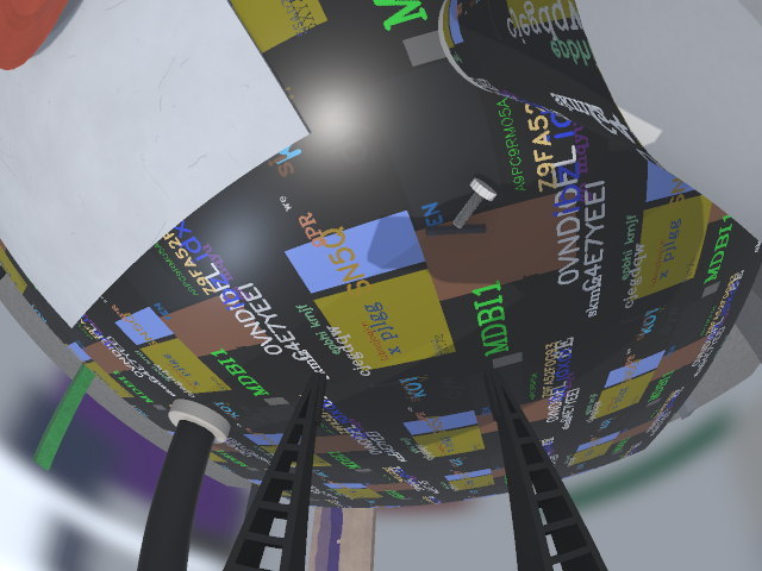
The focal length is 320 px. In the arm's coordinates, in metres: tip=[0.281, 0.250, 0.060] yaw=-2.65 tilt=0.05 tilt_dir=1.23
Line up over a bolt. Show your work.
Bolt: at (473, 202)
Where the gripper would land: (403, 262)
Gap right in the image ≈ 0.035 m
Gap up in the image ≈ 0.046 m
Image right, in the arm's axes = (cos(yaw), sin(yaw)) = (cos(-2.65), sin(-2.65)) = (-0.882, -0.472)
Image up, in the arm's axes = (-sin(yaw), cos(yaw)) = (0.472, -0.882)
Move = gap right × image right + gap up × image up = 0.035 × (-0.882, -0.472) + 0.046 × (0.472, -0.882) = (-0.009, -0.057) m
New position = tip + move = (0.281, 0.250) + (-0.009, -0.057) = (0.272, 0.193) m
Distance to move = √((-0.009)² + (-0.057)²) = 0.058 m
Lined up before moving (within 0.02 m)? 0.058 ≥ 0.02, so no
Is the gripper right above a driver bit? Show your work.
Driver bit: at (455, 230)
Where the gripper would land: (403, 262)
Gap right in the image ≈ 0.028 m
Gap up in the image ≈ 0.027 m
Image right, in the arm's axes = (cos(yaw), sin(yaw)) = (cos(-2.65), sin(-2.65)) = (-0.882, -0.472)
Image up, in the arm's axes = (-sin(yaw), cos(yaw)) = (0.472, -0.882)
Move = gap right × image right + gap up × image up = 0.028 × (-0.882, -0.472) + 0.027 × (0.472, -0.882) = (-0.012, -0.037) m
New position = tip + move = (0.281, 0.250) + (-0.012, -0.037) = (0.269, 0.213) m
Distance to move = √((-0.012)² + (-0.037)²) = 0.039 m
Lined up (within 0.02 m)? 0.039 ≥ 0.02, so no
